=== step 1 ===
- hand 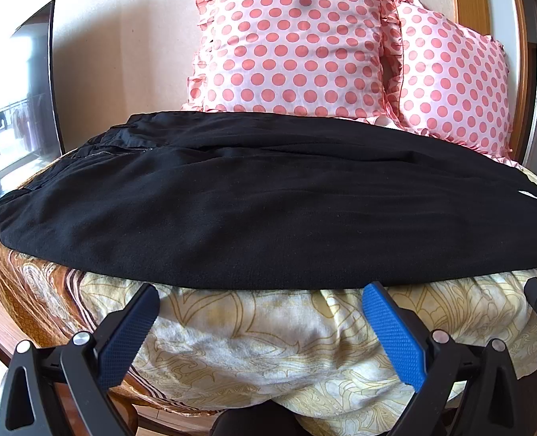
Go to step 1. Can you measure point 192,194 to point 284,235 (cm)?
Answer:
8.5
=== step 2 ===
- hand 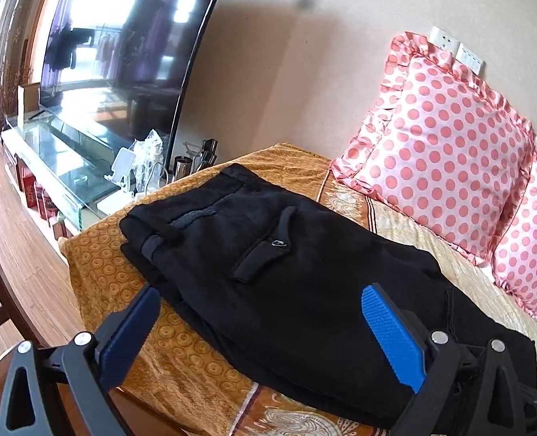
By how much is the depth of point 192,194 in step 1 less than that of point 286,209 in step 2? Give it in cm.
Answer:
6.9
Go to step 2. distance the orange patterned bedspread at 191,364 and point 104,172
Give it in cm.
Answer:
82.1
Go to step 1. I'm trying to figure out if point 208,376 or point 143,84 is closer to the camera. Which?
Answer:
point 208,376
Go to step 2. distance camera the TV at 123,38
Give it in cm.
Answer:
53.8
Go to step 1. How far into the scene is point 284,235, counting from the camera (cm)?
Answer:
14.7
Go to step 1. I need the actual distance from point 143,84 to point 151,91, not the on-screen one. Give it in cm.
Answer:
4.0
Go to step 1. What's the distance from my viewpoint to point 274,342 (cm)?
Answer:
10.1
